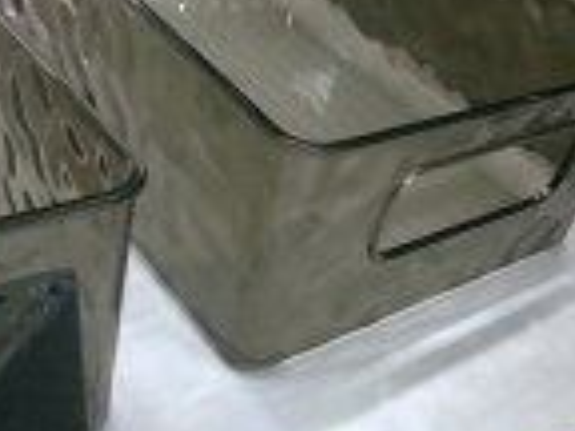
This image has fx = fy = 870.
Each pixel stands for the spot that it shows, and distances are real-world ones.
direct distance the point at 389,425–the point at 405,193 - 10.8 centimeters
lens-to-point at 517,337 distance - 27.2 centimeters
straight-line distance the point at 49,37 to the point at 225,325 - 11.1 centimeters
